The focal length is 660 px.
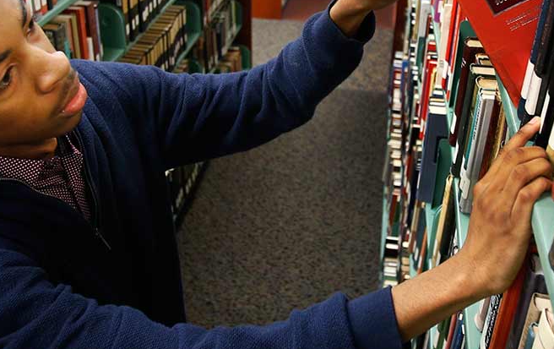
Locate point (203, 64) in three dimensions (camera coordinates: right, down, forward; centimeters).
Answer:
(-45, -67, 404)

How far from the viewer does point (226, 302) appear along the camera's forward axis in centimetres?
293

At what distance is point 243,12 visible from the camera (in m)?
4.71

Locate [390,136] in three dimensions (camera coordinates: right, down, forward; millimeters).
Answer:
(623, -207, 3588)

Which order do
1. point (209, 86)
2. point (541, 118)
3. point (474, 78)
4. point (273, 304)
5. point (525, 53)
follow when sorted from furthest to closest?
point (273, 304) → point (209, 86) → point (474, 78) → point (525, 53) → point (541, 118)

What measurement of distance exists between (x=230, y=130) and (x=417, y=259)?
0.92 m

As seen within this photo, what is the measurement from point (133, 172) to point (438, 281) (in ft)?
2.22

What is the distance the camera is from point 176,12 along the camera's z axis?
3.59m

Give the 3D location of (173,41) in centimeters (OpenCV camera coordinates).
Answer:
(-54, -69, 348)

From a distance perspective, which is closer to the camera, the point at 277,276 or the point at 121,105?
the point at 121,105

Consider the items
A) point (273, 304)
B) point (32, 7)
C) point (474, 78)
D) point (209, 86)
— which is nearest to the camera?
point (474, 78)

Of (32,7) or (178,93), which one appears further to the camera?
(32,7)

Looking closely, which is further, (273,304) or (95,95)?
(273,304)

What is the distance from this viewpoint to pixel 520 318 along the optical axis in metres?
0.88

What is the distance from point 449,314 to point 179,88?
80 centimetres

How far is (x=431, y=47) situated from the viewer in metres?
2.20

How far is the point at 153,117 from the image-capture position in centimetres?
138

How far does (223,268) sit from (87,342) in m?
2.27

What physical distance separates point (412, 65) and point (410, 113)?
0.26 meters

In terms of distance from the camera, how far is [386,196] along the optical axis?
349cm

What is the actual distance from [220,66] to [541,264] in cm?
375

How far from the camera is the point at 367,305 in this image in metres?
0.86

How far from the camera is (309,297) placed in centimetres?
296
